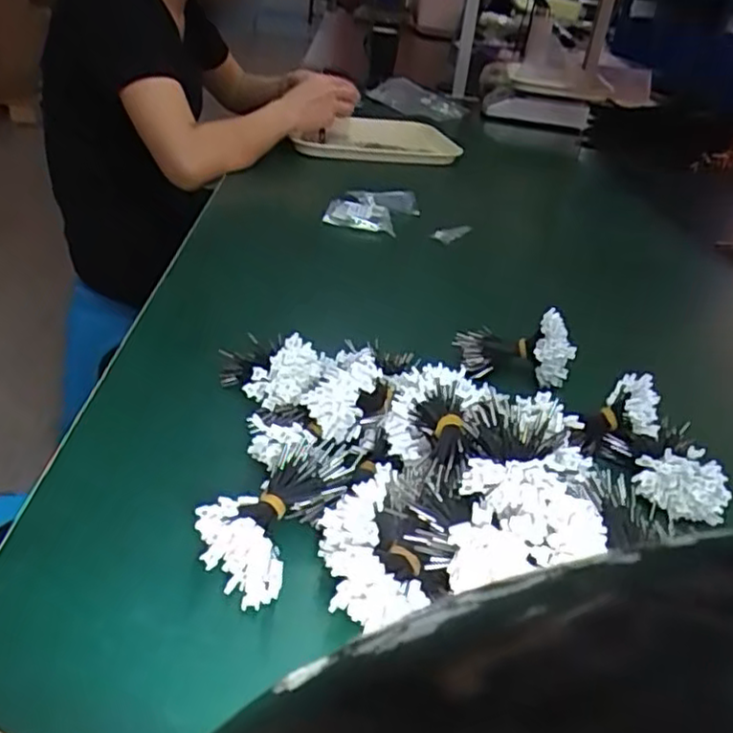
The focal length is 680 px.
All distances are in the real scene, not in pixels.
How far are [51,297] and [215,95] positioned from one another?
798 millimetres

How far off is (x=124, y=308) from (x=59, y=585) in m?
0.909

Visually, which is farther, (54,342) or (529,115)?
(54,342)

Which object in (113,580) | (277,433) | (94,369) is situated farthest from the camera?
(94,369)

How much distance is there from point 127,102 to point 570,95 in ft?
3.108

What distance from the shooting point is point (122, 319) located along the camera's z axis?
46.95 inches

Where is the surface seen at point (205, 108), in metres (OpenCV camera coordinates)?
(-0.322, -0.516, 1.358)

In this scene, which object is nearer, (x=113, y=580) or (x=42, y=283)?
(x=113, y=580)

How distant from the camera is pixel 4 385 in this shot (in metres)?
1.750

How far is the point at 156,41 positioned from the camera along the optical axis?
1.066 metres

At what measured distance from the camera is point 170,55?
1.079 m

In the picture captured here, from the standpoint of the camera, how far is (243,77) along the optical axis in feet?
4.180

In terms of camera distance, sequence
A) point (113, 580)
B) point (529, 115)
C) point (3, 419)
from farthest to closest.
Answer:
point (3, 419) > point (529, 115) > point (113, 580)

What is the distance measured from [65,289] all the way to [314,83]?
1025 mm

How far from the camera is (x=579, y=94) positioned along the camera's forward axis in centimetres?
145.2

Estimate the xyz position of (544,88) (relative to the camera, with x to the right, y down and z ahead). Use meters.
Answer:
(0.377, -0.590, 1.442)

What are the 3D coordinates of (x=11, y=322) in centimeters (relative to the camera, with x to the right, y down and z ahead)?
(-93.5, -11.7, 179.1)

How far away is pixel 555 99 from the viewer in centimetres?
146.3

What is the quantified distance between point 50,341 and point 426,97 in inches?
44.58

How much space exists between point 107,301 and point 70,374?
0.175 metres

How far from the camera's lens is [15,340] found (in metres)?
1.777

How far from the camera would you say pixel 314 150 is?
1.080 meters

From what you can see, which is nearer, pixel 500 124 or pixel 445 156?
pixel 445 156
